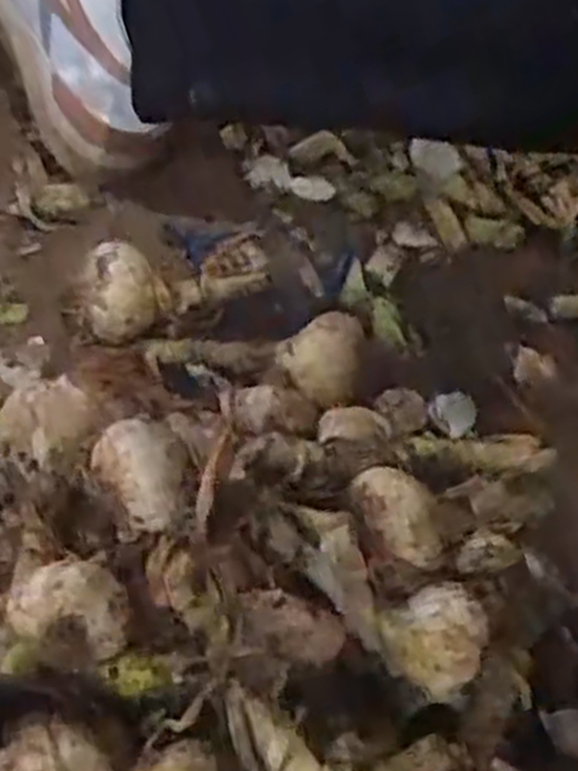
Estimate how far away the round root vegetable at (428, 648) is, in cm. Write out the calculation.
Edges: (439, 583), (439, 701)
Actual size ≈ 5.2 cm
Apparent size = 701 - 583 = 118 px
Focal length ≈ 940 px
Depth = focal length × actual size / apparent size = 940 × 5.2 / 118 = 41.4 cm
